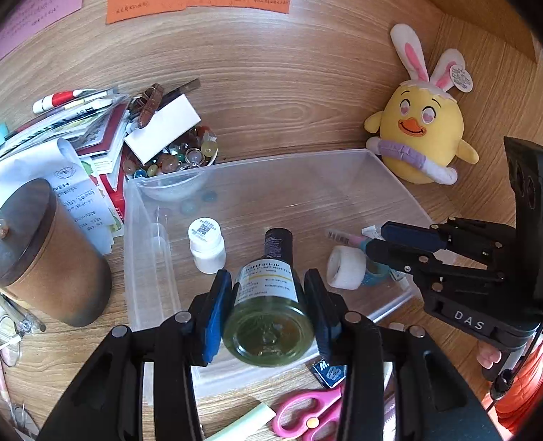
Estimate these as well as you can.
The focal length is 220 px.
the spot at pixel (x=397, y=62) distance to camera:
268 mm
distance from camera to the spot at pixel (x=86, y=287):
124 mm
depth separation the spot at pixel (x=181, y=268) to the spot at pixel (x=220, y=135):
88 mm
est. distance the spot at pixel (x=387, y=92) to the spot at pixel (x=397, y=62):
66 mm
deeper of the spot at pixel (x=387, y=92) and the spot at pixel (x=146, y=155):
the spot at pixel (x=387, y=92)
the spot at pixel (x=362, y=183) depth value:
257 mm
Euclidean the spot at pixel (x=86, y=287)–the spot at pixel (x=181, y=268):
94 mm
